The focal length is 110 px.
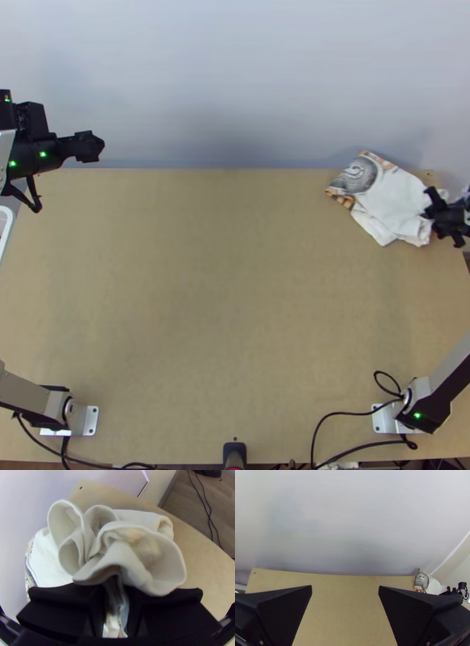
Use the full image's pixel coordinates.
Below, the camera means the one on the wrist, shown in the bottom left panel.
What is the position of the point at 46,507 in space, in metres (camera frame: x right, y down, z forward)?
(-0.199, -0.135, 0.240)

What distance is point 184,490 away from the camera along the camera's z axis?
2.784 feet

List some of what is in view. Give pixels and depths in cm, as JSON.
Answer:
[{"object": "wooden floor", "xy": [184, 509], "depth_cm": 86.4}]

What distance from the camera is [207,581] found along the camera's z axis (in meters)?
0.098

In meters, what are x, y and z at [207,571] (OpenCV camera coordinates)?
(0.104, 0.020, 0.099)

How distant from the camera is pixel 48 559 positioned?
13.5 centimetres

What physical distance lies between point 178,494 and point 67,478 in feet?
3.561

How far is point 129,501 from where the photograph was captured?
0.143 metres

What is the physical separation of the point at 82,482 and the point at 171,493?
42.27 inches

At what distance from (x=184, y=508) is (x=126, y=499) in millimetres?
1032

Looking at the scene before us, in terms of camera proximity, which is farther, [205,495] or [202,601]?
[205,495]

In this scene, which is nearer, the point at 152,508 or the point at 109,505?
the point at 152,508

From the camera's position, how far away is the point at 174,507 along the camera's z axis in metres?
0.903

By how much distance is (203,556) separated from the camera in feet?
0.335

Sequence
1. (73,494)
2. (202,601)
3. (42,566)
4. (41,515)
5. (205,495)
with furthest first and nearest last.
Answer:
(205,495)
(41,515)
(73,494)
(42,566)
(202,601)

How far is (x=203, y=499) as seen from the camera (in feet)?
2.522

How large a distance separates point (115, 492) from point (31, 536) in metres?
0.275

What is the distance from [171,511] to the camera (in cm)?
91.7
